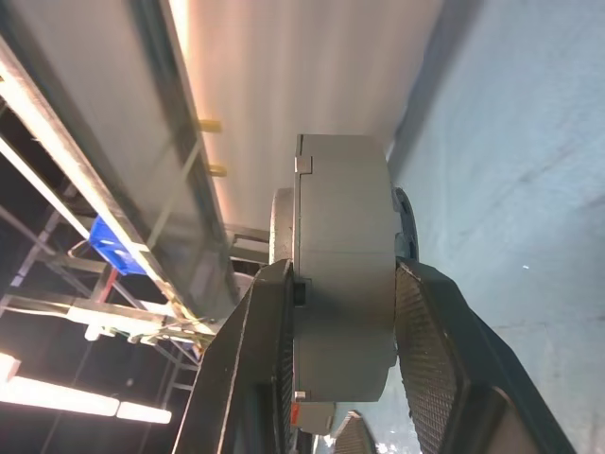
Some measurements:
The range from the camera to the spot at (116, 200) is 51.4 cm.
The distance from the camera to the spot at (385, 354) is 9.6 cm.
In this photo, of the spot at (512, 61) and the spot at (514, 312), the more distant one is the spot at (512, 61).
